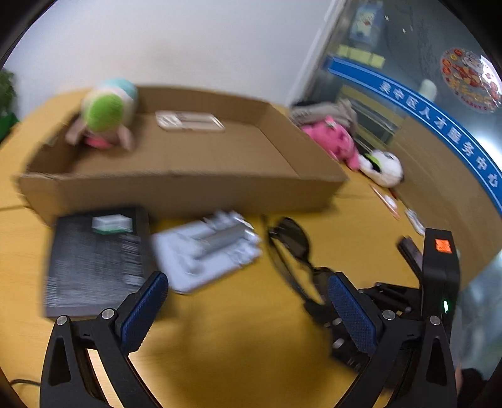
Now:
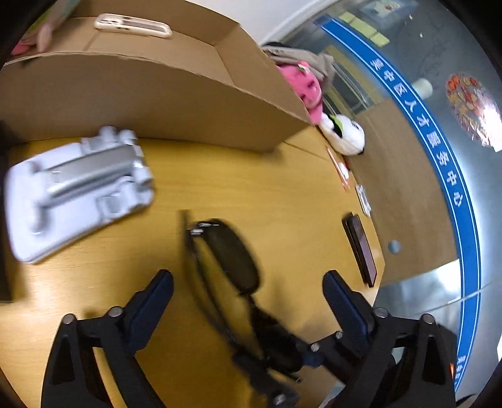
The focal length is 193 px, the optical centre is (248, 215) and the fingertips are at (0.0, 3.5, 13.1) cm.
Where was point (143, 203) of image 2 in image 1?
[259, 256]
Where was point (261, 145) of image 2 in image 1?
[319, 204]
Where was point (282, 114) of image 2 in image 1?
[327, 181]
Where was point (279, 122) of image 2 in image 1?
[326, 187]
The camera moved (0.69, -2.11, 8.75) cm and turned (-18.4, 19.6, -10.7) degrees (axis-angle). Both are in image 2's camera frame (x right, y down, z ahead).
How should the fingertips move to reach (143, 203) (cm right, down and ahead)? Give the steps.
In image 1: (259, 256)
Lens distortion: too large to triangulate
Depth by eye ≈ 11.4 cm
Right of the camera ≈ -6.9 cm
Down from the camera ≈ -0.8 cm
Offset = (right, down, depth) − fingertips = (-6.9, -0.8, 11.4) − (0.0, 3.5, 13.1) = (-6.9, -4.3, -1.7) cm
Between the fingers? no
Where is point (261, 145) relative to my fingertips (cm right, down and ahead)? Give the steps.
In image 1: (319, 204)
Lens distortion: small
Without the rotation = (319, 204) rotated by (18.4, -19.6, 10.7) degrees = (259, 149)
Parallax in y = 149 − 145 = 4 px, too small to triangulate
Depth by eye ≈ 22.4 cm
Right of the camera ≈ 1.6 cm
Down from the camera ≈ -8.6 cm
Offset = (right, down, depth) − fingertips = (1.6, -8.6, 22.4) − (0.0, 3.5, 13.1) = (1.6, -12.1, 9.3) cm
Between the fingers? no
